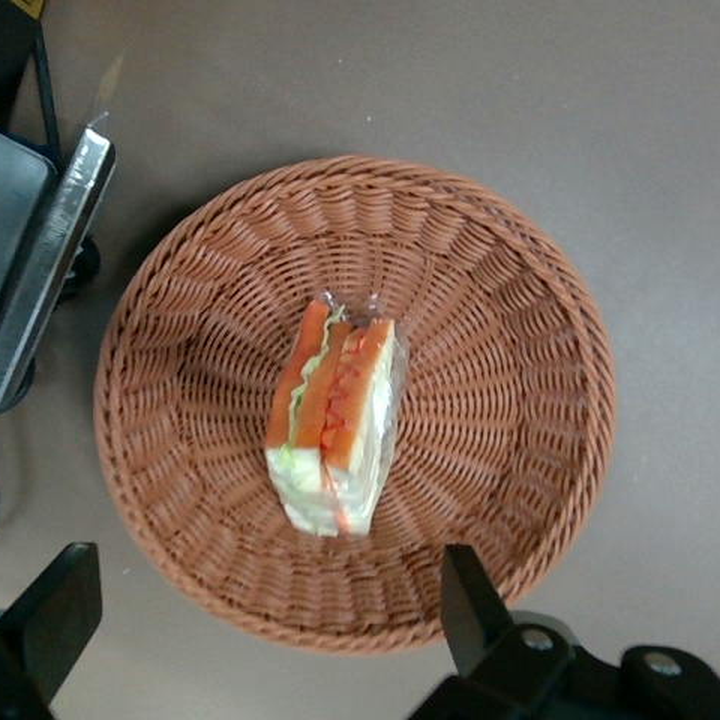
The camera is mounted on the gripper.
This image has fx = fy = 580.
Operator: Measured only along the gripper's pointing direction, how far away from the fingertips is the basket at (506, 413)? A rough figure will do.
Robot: 20 centimetres
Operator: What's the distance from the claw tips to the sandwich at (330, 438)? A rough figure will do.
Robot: 9 centimetres
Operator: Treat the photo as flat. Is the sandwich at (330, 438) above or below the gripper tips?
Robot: Above
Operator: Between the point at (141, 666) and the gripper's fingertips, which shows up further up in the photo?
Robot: The gripper's fingertips
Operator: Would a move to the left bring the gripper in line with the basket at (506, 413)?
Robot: No
